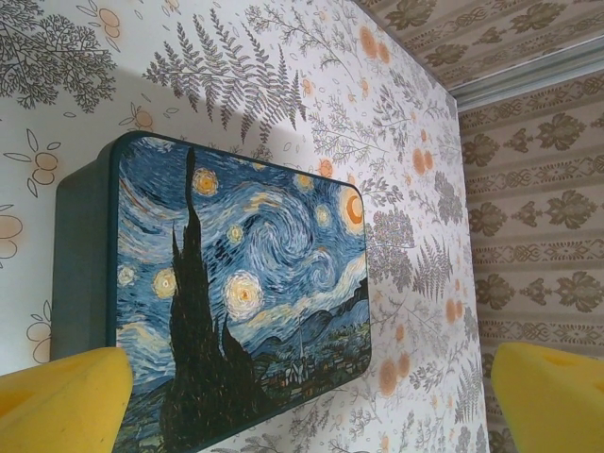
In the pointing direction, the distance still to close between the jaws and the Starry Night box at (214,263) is 0.070m.
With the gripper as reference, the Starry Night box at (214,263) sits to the left.
